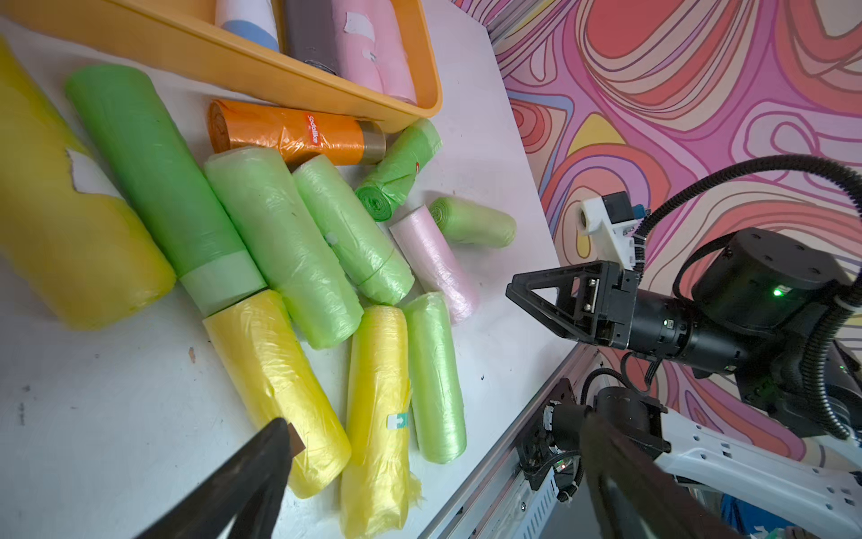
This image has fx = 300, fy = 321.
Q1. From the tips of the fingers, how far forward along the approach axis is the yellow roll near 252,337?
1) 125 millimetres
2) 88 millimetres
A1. 2) 88 millimetres

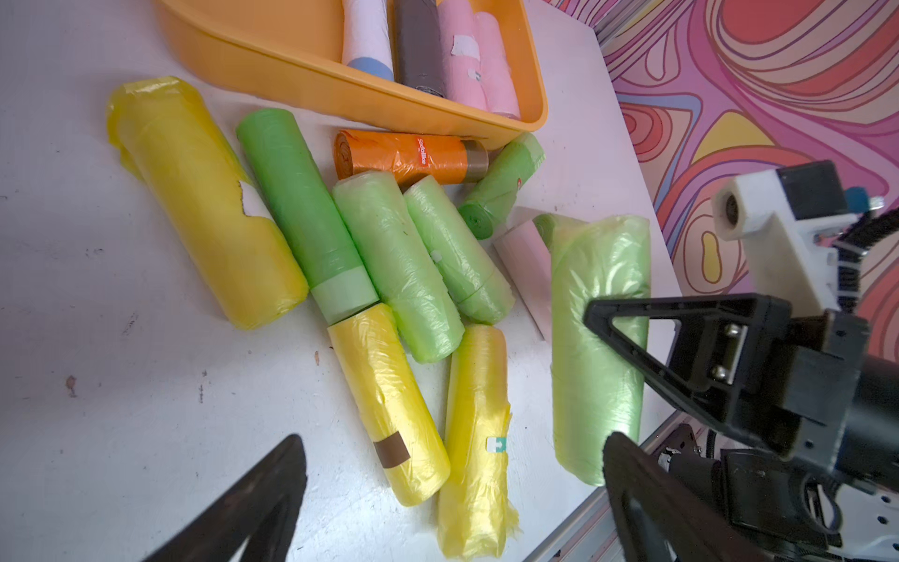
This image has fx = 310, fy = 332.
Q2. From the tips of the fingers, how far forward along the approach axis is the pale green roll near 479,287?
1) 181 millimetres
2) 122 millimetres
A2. 1) 181 millimetres

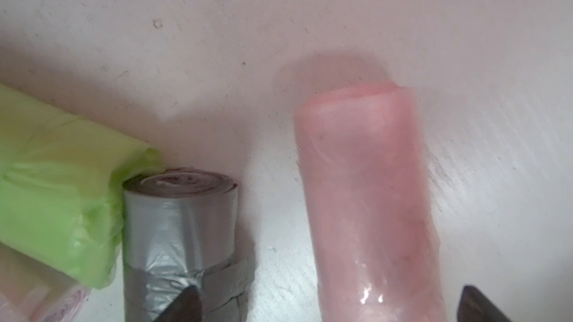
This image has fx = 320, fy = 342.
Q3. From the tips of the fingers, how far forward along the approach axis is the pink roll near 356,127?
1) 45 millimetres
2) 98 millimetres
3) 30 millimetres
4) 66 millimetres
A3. 1) 45 millimetres

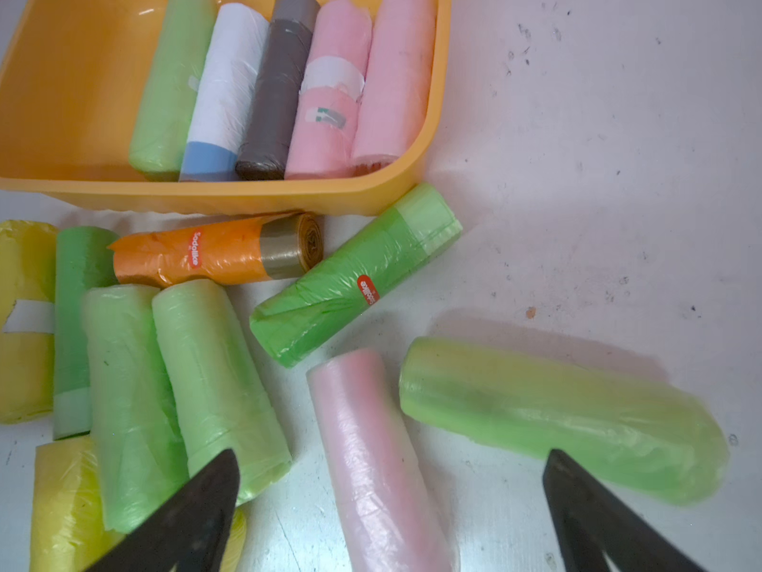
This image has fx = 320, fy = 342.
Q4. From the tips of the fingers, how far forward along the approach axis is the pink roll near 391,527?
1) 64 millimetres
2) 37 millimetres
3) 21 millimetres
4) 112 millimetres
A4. 2) 37 millimetres

